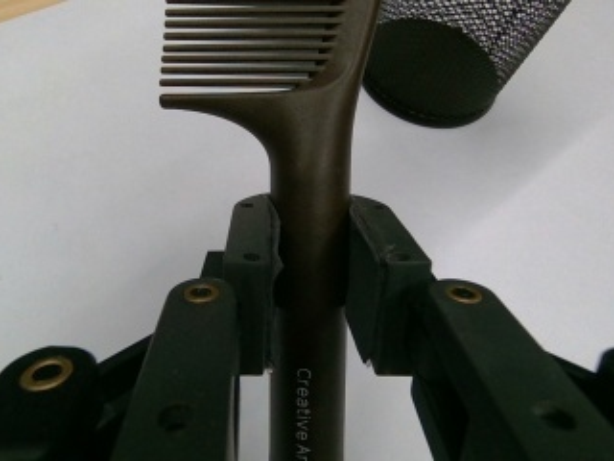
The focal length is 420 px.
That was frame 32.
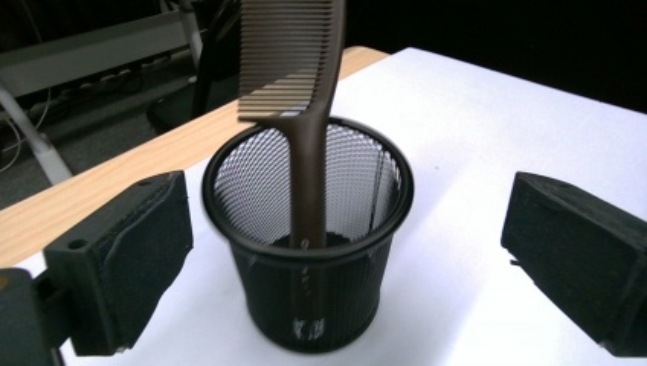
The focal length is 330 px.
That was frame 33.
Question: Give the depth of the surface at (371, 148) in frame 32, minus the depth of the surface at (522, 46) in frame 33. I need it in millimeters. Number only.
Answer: -713

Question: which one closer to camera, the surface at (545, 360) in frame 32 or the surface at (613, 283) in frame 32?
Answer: surface at (545, 360) in frame 32

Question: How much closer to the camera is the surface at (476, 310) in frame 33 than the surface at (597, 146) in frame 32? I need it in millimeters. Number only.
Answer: 43

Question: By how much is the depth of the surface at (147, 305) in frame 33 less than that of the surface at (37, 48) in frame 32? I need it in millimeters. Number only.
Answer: 140

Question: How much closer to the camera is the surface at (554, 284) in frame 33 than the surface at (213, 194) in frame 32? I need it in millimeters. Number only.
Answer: 116

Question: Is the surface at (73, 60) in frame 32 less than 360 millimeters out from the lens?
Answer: Yes

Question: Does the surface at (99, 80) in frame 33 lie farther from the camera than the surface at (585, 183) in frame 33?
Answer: Yes

